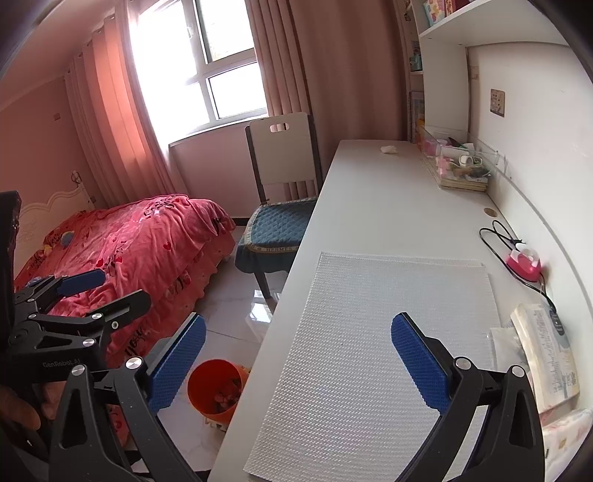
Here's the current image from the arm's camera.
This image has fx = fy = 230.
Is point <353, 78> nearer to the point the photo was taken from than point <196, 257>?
Yes
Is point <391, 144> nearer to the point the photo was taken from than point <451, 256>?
No
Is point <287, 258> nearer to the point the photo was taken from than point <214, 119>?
Yes
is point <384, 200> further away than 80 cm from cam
No
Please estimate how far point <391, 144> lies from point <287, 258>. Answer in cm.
75.2
